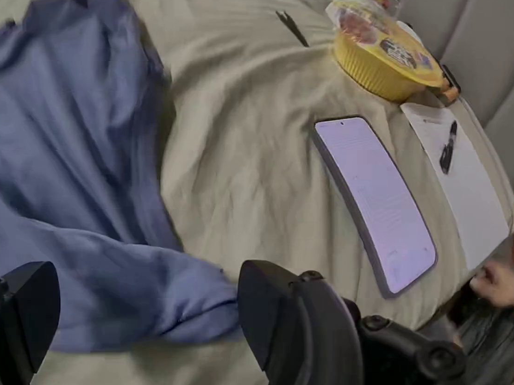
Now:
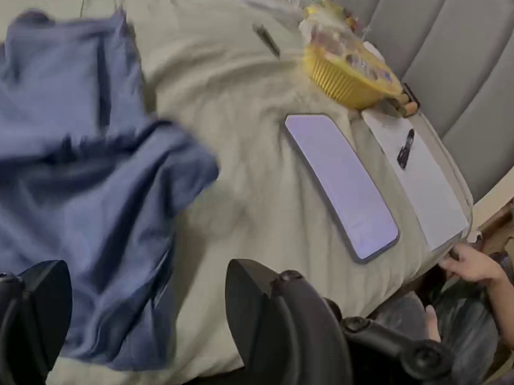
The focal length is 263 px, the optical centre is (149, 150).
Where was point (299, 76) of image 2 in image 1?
[330, 67]
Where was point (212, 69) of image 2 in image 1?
[231, 69]
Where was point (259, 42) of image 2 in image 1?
[283, 30]
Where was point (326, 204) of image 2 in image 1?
[359, 226]
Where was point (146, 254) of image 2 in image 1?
moved
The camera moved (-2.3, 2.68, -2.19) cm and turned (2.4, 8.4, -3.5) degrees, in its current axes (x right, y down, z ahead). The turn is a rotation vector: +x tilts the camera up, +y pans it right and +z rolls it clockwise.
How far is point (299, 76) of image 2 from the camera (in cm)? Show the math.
In image 1: (330, 67)
Lens distortion: too large to triangulate
Depth ≈ 32.9 cm
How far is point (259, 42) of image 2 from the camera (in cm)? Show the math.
In image 1: (283, 30)
Lens distortion: too large to triangulate
Depth ≈ 37.9 cm
